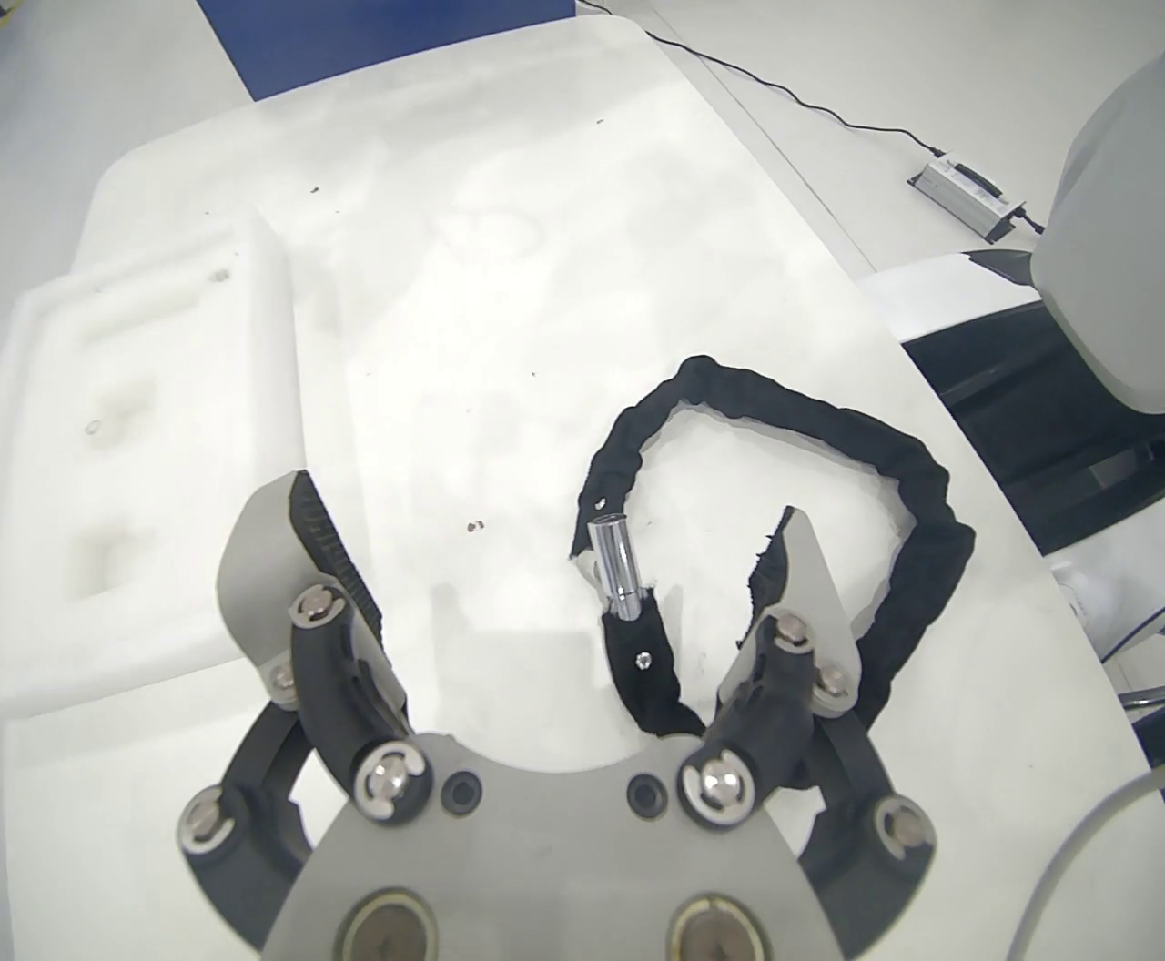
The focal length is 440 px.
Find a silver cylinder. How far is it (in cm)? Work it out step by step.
Pixel: (615, 569)
Edge pixels: (605, 515), (628, 621)
Apparent span = sqrt((628 - 605)**2 + (621 - 515)**2) = 108 px
Actual span ~ 4.8 cm
Distance from the camera = focal length * actual span / apparent span = 440 * 4.8 / 108 = 19.6 cm
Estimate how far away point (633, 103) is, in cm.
37.8
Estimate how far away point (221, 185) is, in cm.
37.8
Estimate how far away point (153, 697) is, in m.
0.21
